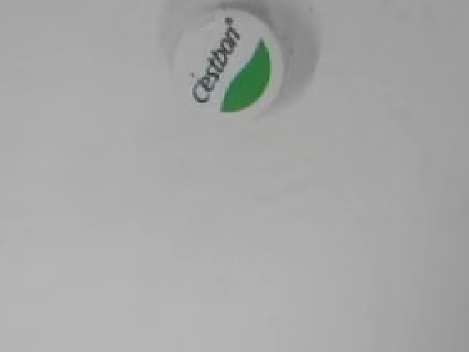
Let's figure out how wide the white cap at 227,65 is. 3.0 cm
